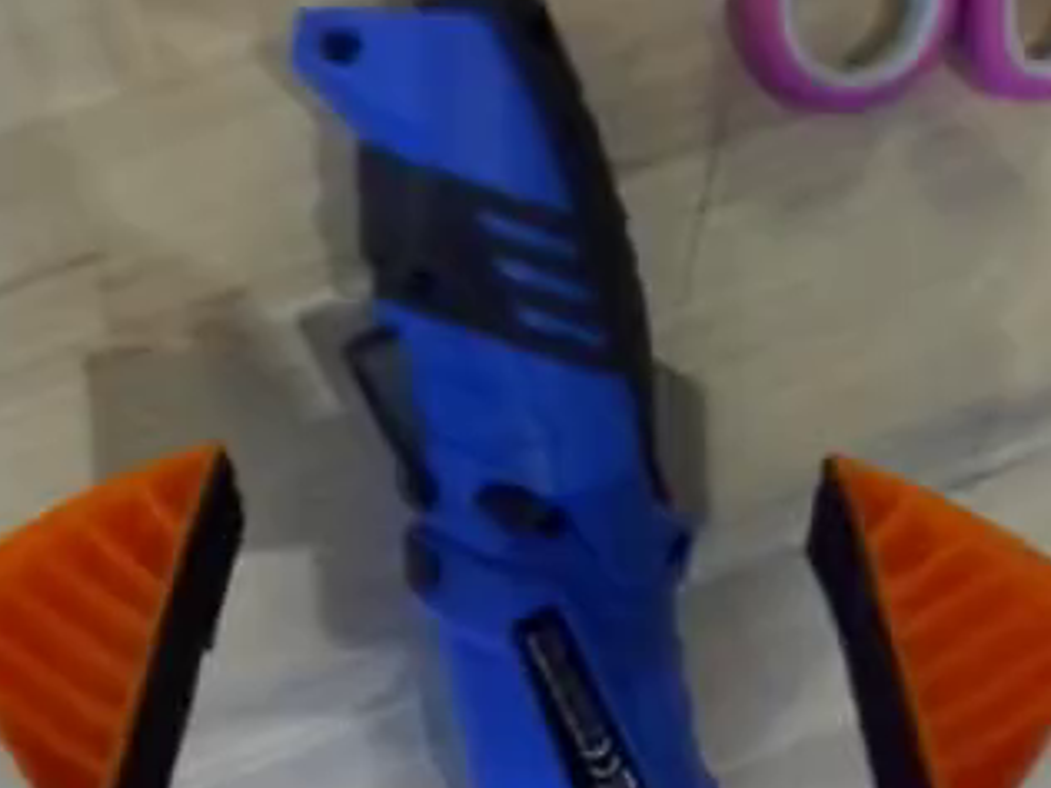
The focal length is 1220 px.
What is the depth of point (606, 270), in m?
0.21
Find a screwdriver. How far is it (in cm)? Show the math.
Location: (520, 473)
Endpoints: (408, 530), (667, 482)
Size in pixels = √((667 − 408)² + (530 − 482)²) = 263 px
True size ≈ 4.9 cm
Distance from the camera = focal length × true size / size in pixels = 1220 × 4.9 / 263 = 22.7 cm
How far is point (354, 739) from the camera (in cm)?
27.2
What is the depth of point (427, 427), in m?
0.22
